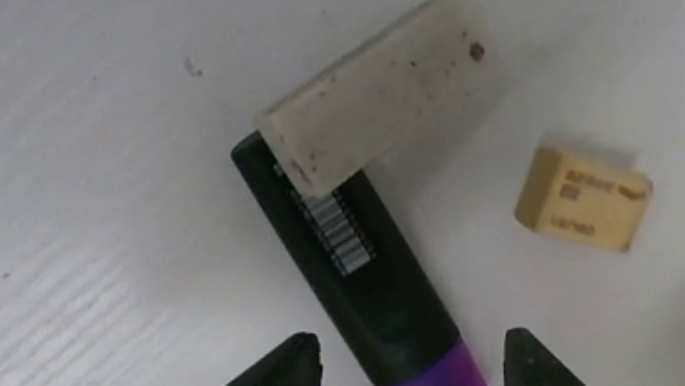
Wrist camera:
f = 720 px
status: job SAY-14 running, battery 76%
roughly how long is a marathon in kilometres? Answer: about 42 km
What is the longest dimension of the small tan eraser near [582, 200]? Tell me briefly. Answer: Somewhere around 0.035 m.
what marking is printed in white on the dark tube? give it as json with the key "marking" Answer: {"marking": "barcode"}
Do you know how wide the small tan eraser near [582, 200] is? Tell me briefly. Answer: I'd estimate 0.023 m.
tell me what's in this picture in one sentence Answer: a pale, speckled block rests across a dark tube with a purple section, with a small yellowish block off to the right on a white surface and dark gripper tips at the bottom edge.
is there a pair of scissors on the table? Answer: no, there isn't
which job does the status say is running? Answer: SAY-14
